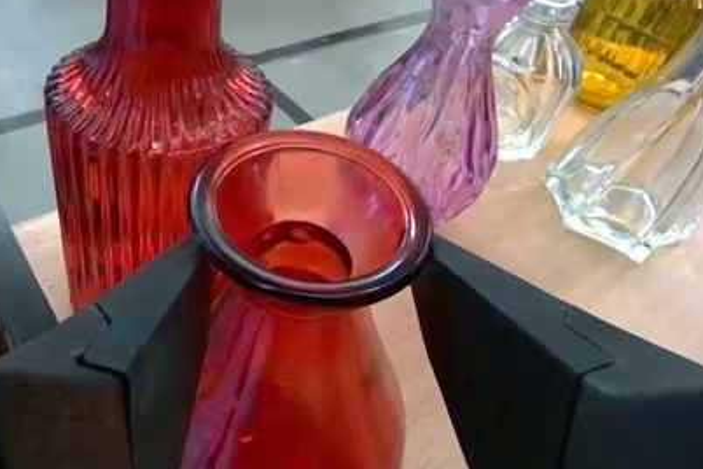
Q: Is the gripper pointing at the pink vase seen at (441, 86) tightly enough, meaning within 0.026 m?
A: nope
Q: After going 0.05 m forward, am I still short of the ribbed red bottle seen at (153, 104)?
A: nope
Q: Estimate the sideways and vertical offset of the ribbed red bottle seen at (153, 104) from the gripper's line of sight. No need to be exact.
A: left: 0.04 m / up: 0.02 m
Q: What's the approach distance from the fingertips to the pink vase seen at (441, 86)? No need to be exact.
A: 0.10 m
Q: What's the z-distance of the smooth red vase seen at (298, 300) from the camera? No need to be exact.
A: 0.09 m
